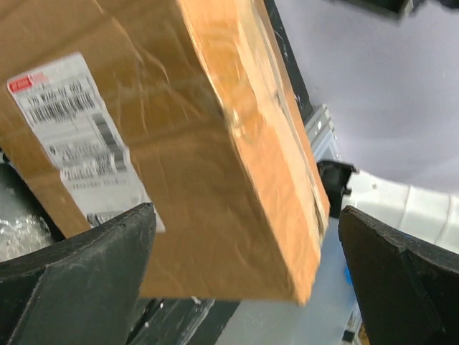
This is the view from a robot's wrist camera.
Sweeping your eyes across from the right edge, would the white label @ (54, 91) be seen after or before the midpoint?
after
Measured horizontally, which side edge of the photo is a longer distance from the box @ (126, 93): left or right?
right
To nudge the white label @ (54, 91) with the gripper, which way should the gripper head, right or left, from the camera's view?
left
